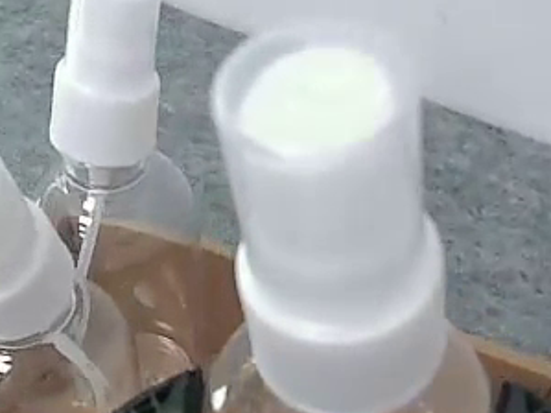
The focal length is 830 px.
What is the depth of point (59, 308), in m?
0.153
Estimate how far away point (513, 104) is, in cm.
38.3
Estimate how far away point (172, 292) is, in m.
0.227
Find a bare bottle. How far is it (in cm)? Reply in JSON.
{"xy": [120, 203], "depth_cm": 19.4}
